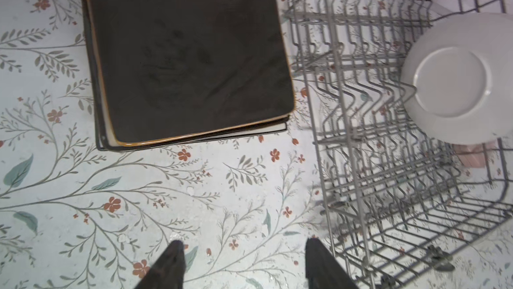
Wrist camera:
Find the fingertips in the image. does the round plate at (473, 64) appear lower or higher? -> Higher.
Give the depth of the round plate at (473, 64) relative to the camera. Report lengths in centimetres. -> Around 31.1 cm.
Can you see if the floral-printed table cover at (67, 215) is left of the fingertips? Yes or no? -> Yes.
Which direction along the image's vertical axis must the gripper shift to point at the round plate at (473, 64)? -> Up.
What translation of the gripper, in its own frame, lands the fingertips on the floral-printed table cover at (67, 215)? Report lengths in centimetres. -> Left by 18.6 cm, down by 9.6 cm, forward by 10.9 cm.
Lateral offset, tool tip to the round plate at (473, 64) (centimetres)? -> Right by 32.1 cm.
